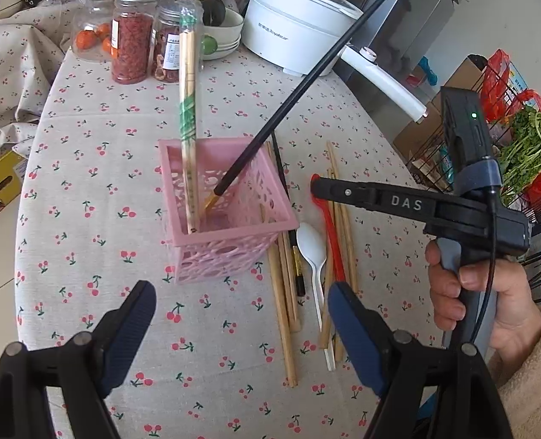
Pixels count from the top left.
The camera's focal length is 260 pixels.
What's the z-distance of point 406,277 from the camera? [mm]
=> Maybe 314 mm.
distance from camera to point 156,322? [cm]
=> About 18.8 cm from the camera.
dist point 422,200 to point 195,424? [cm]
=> Roughly 22.8 cm.
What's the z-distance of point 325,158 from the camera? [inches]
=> It's 14.6 in away.
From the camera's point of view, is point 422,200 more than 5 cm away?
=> Yes.
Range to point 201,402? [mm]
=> 168 mm.
